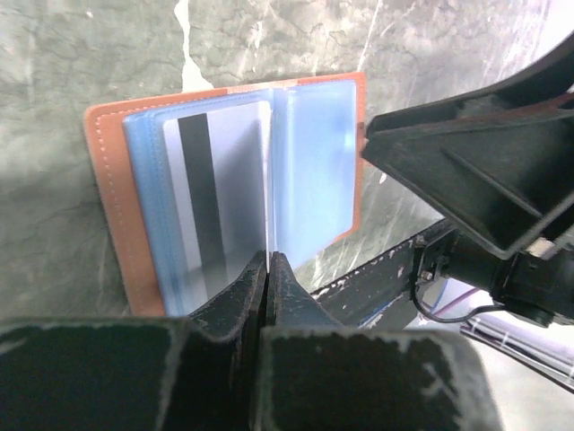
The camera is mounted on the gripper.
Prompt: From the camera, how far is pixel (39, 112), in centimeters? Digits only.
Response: 10.3

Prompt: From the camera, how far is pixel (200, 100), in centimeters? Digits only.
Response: 13.6

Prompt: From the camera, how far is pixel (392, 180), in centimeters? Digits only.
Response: 28.9

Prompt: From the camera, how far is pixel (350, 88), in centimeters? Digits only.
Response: 20.4

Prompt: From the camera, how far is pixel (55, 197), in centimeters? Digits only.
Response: 11.3

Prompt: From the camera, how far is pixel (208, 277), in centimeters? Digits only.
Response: 15.9

